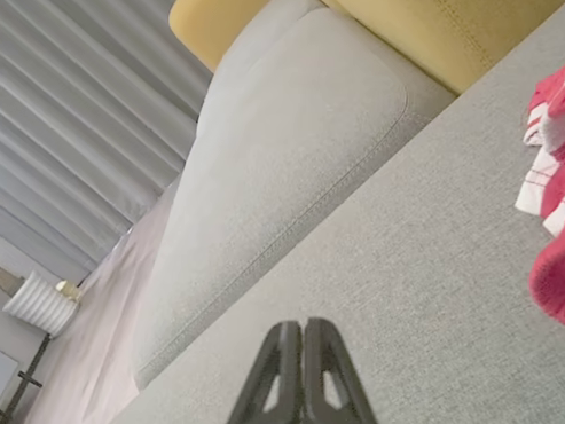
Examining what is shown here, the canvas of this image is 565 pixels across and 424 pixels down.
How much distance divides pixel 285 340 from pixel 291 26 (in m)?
1.653

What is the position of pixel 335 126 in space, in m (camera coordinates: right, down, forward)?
(0.064, -0.102, 0.702)

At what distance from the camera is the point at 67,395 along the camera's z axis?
2.385 meters

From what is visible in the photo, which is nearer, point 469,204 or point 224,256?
point 469,204

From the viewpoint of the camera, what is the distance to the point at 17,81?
3.824 m

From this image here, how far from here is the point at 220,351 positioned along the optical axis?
44.2 cm

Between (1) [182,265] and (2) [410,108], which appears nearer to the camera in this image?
(2) [410,108]

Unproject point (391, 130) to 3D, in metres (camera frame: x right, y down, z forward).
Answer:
(0.120, -0.089, 0.638)

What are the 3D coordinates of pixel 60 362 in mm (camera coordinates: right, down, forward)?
(-1197, 808, 2970)

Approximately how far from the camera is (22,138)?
12.990ft

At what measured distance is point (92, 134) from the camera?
396.2 cm

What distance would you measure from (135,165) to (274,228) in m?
3.540

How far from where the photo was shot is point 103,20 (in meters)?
3.710

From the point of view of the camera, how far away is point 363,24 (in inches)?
44.43

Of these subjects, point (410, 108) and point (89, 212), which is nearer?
point (410, 108)

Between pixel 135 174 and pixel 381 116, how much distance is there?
141.86 inches

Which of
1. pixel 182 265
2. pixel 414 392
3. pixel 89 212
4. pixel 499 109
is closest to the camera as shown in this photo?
pixel 414 392

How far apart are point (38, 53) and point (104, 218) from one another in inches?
45.38

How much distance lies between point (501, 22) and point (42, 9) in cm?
370.5

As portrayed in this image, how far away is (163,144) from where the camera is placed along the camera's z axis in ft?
13.152

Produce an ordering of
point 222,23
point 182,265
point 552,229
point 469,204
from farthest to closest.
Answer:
1. point 222,23
2. point 182,265
3. point 469,204
4. point 552,229

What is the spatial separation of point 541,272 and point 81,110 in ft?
13.247

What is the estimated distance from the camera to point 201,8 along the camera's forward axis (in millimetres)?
2854
